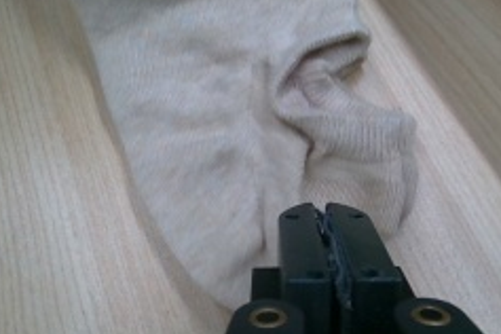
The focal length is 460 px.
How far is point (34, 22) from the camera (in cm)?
16.3
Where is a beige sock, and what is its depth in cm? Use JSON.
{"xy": [229, 34], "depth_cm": 15.0}
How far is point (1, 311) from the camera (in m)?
0.125
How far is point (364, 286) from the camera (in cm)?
6.6
